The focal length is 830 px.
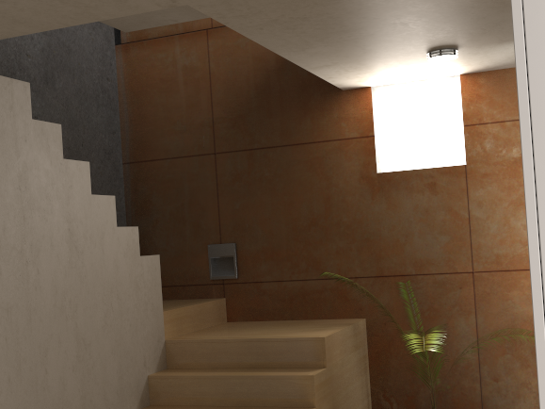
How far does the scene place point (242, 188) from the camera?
614 cm

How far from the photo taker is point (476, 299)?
5.56 metres

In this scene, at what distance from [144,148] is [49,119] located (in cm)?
98

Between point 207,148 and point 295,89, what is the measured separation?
31.4 inches

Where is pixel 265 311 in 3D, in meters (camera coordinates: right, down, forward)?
(-0.05, 0.78, 6.06)

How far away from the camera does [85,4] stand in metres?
3.43

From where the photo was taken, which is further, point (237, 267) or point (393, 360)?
point (237, 267)

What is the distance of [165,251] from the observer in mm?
6355

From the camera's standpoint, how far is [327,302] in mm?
5908

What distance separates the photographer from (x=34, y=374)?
13.0ft

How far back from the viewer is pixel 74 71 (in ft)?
19.6

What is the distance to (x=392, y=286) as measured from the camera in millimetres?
5751

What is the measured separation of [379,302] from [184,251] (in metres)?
1.66

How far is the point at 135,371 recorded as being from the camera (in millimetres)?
4848

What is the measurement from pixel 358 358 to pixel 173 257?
1658mm

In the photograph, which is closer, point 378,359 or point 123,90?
point 378,359

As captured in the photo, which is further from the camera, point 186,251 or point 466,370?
point 186,251

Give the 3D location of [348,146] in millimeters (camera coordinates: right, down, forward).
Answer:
(531, -403, 5876)

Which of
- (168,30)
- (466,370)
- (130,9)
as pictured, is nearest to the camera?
(130,9)

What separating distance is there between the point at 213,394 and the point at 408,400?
156 centimetres

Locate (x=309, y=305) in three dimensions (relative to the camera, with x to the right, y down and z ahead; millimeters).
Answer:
(261, 723, 5955)

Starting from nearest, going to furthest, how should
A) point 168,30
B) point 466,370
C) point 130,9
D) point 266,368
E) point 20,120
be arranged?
point 130,9, point 20,120, point 266,368, point 466,370, point 168,30

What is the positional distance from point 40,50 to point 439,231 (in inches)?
116
